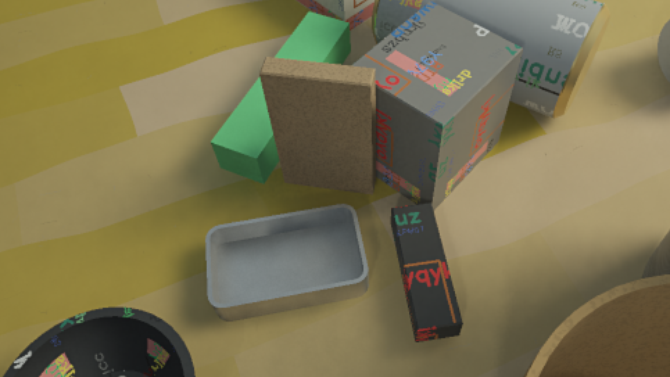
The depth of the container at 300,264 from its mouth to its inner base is 1.5 centimetres.
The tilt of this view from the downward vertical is 34°.
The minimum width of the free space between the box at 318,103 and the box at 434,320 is 2.0 centimetres.
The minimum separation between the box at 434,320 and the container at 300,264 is 1.7 centimetres.
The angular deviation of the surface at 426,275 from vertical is 90°.
